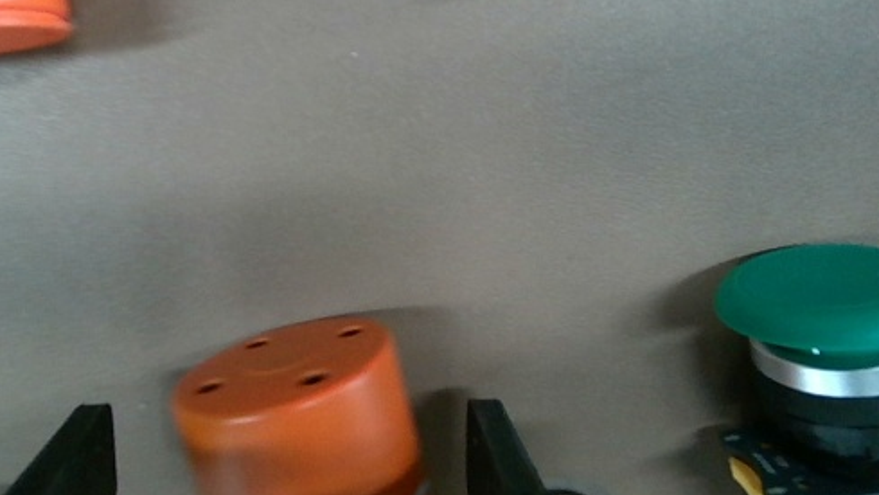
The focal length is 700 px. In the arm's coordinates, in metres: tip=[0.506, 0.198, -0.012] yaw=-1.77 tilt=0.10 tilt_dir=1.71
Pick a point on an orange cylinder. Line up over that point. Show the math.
Orange cylinder: at (297, 423)
Going straight down, the gripper lands at: (292, 426)
Error right in the image ≈ 0.009 m
Error up in the image ≈ 0.022 m
Image right, in the arm's axes = (cos(yaw), sin(yaw)) = (cos(-1.77), sin(-1.77)) = (-0.198, -0.980)
Image up, in the arm's axes = (-sin(yaw), cos(yaw)) = (0.980, -0.198)
Move = error right × image right + error up × image up = 0.009 × (-0.198, -0.980) + 0.022 × (0.980, -0.198) = (0.020, -0.013) m
Target = tip + move = (0.506, 0.198) + (0.020, -0.013) = (0.526, 0.185) m
Length of the move = √(0.020² + (-0.013)²) = 0.024 m
Lined up before moving (within 0.02 m)? 0.024 ≥ 0.02, so no
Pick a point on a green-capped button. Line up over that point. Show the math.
Green-capped button: at (820, 299)
Going straight down, the gripper lands at: (292, 426)
Error right in the image ≈ 0.104 m
Error up in the image ≈ 0.038 m
Image right, in the arm's axes = (cos(yaw), sin(yaw)) = (cos(-1.77), sin(-1.77)) = (-0.198, -0.980)
Image up, in the arm's axes = (-sin(yaw), cos(yaw)) = (0.980, -0.198)
Move = error right × image right + error up × image up = 0.104 × (-0.198, -0.980) + 0.038 × (0.980, -0.198) = (0.017, -0.109) m
Target = tip + move = (0.506, 0.198) + (0.017, -0.109) = (0.523, 0.089) m
Length of the move = √(0.017² + (-0.109)²) = 0.110 m
Lined up before moving (within 0.02 m)? 0.110 ≥ 0.02, so no
